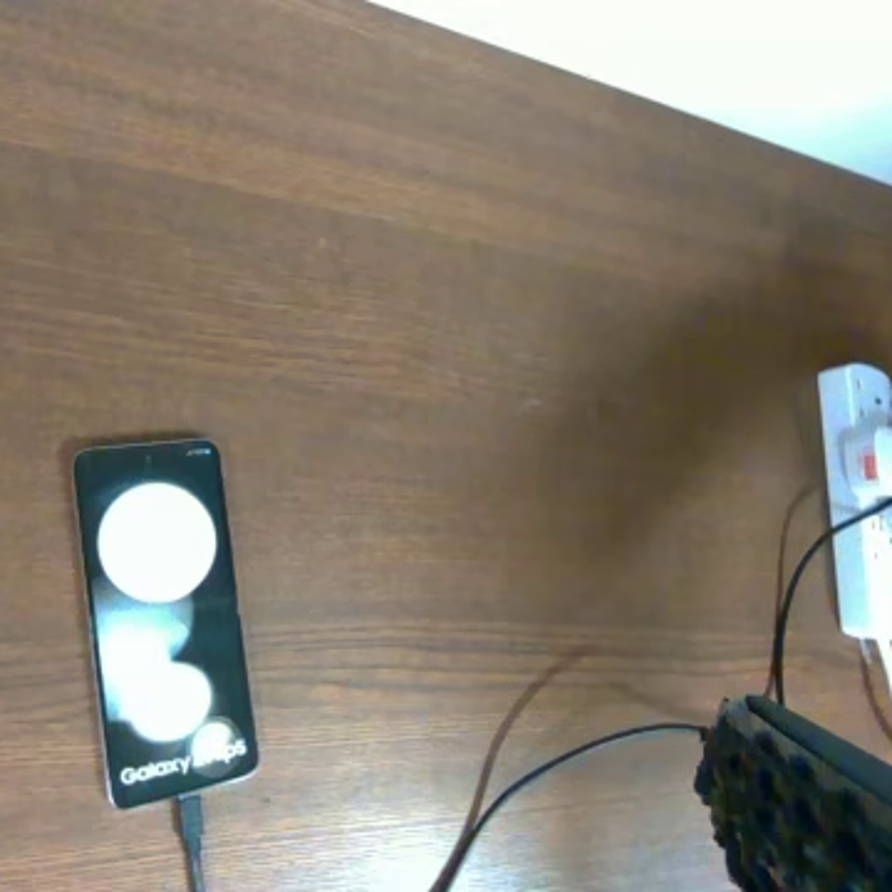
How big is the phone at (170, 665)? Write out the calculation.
Real size: about 16.5 cm
Edge pixels: (145, 444), (185, 791)
Size in the image = sqrt((185 - 145)^2 + (791 - 444)^2) = 349 px
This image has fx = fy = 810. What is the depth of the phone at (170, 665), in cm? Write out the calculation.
Depth = focal length * real size / size in the image = 810 * 16.5 / 349 = 38.3 cm
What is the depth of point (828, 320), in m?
0.659
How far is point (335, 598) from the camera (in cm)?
42.9
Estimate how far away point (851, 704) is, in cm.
59.3
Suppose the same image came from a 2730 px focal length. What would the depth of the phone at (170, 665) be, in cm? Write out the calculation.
Depth = focal length * real size / size in the image = 2730 * 16.5 / 349 = 129.1 cm
